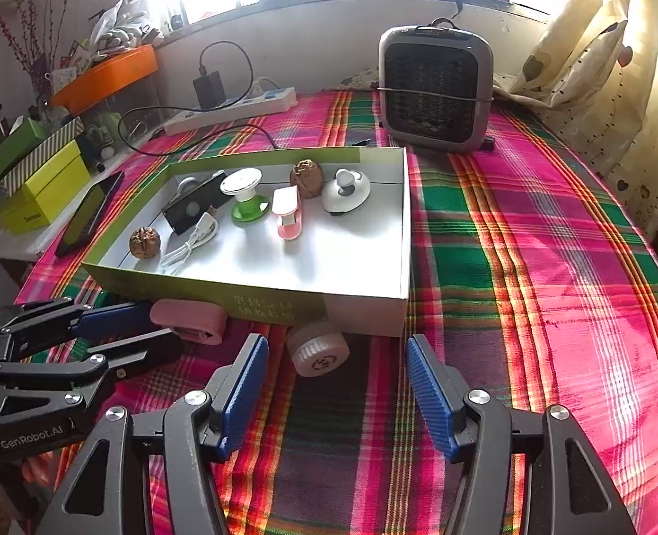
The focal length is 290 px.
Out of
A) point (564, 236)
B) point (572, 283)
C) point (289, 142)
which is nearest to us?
point (572, 283)

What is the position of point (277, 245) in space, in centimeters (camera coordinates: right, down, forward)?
(-3.6, -1.5, 20.3)

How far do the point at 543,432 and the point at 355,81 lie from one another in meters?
0.559

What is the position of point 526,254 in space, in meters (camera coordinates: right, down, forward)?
(0.140, -0.009, 0.172)

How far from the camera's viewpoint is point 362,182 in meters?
0.206

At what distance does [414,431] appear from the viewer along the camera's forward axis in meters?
0.114

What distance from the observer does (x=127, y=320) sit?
0.476 ft

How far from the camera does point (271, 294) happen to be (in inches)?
5.30

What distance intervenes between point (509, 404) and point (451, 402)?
7.3cm

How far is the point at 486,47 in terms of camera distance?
0.179m

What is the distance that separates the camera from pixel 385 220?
20.6cm

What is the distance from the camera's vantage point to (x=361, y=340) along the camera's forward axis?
0.150 meters

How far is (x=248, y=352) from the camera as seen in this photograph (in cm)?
10.1

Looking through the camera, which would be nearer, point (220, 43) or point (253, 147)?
point (253, 147)

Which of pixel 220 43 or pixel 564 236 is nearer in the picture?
pixel 564 236

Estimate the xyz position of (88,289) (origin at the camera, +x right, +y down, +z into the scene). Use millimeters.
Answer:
(-227, 20, 205)

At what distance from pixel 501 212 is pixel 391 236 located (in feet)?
0.328

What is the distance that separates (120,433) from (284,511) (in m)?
0.083

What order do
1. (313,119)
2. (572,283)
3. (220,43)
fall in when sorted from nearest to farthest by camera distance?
(572,283) → (313,119) → (220,43)

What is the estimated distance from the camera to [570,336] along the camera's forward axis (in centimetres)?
12.6

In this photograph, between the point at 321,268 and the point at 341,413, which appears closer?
the point at 341,413

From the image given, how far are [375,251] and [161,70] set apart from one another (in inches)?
28.29

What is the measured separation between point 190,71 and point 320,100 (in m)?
0.358
